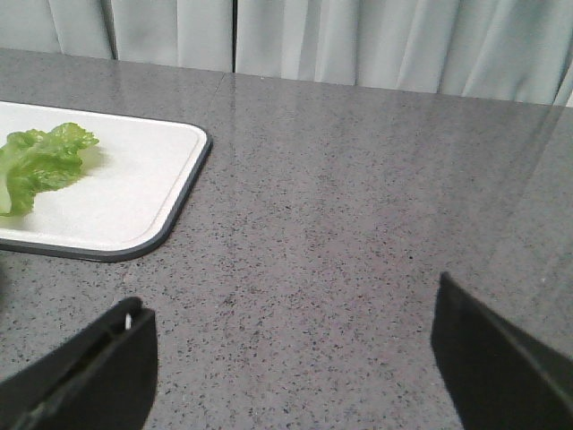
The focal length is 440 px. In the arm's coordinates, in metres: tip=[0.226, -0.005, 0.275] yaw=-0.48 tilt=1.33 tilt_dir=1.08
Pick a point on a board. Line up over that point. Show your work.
Board: pixel (134, 197)
Where the gripper would land: below the picture
Gap right in the picture ≈ -0.141 m
Gap up in the picture ≈ 0.271 m
Picture right, in the arm's axes = (cos(yaw), sin(yaw)) = (cos(-0.48), sin(-0.48)) = (0.887, -0.462)
Picture up, in the arm's axes = (-sin(yaw), cos(yaw)) = (0.462, 0.887)
Move = gap right · picture right + gap up · picture up = -0.141 · (0.887, -0.462) + 0.271 · (0.462, 0.887) = (0.000, 0.306) m
New position = tip + move = (0.226, -0.005) + (0.000, 0.306) = (0.226, 0.301) m
Length of the move = √(0.000² + 0.306²) = 0.306 m
Lined up before moving (within 0.02 m)? 0.306 ≥ 0.02, so no
